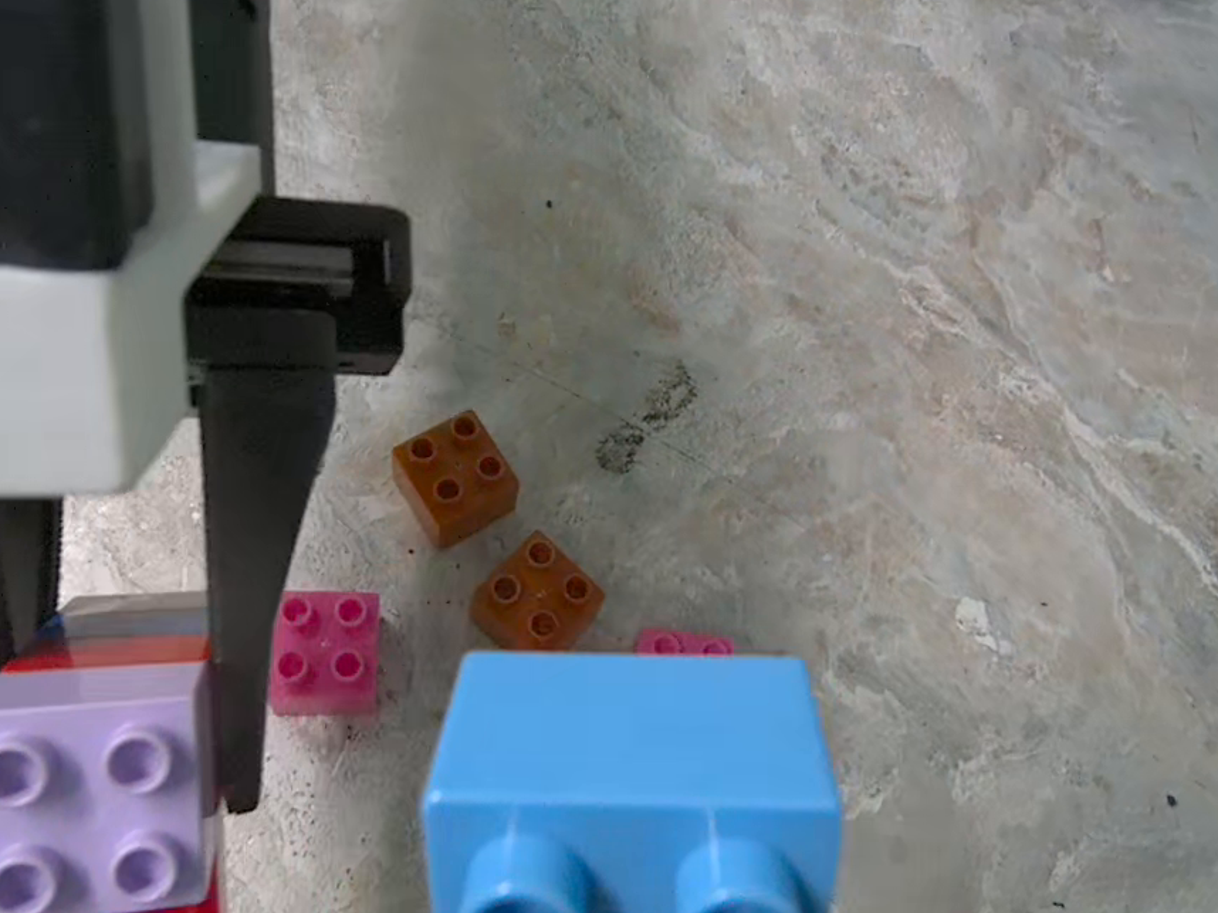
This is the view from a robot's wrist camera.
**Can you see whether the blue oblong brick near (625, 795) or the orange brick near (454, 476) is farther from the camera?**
The orange brick

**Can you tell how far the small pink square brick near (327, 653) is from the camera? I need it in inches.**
About 11.4 inches

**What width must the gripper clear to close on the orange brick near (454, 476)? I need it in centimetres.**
About 3.4 centimetres

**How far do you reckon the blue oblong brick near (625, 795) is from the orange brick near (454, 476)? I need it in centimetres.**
About 24.9 centimetres

